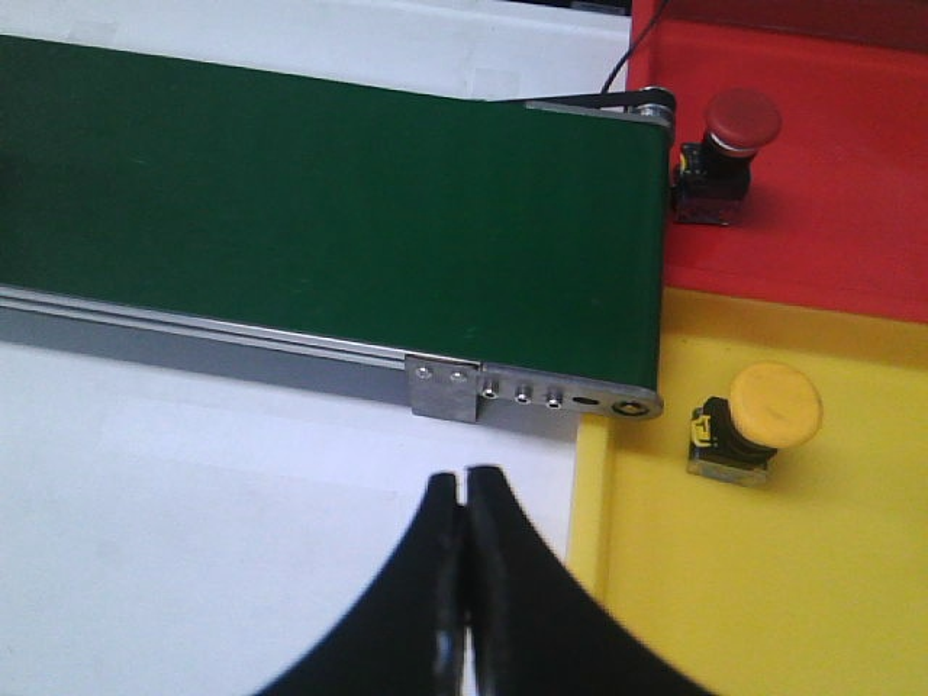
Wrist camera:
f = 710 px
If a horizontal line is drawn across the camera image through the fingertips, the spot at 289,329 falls above it.
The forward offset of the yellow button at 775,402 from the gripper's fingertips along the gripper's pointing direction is 6.8 in.
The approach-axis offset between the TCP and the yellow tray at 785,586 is 6.9 in.
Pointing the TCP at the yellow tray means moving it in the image down.
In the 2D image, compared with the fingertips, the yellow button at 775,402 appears higher.
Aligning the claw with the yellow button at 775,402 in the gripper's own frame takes 5.0 in to the right and 2.4 in down.
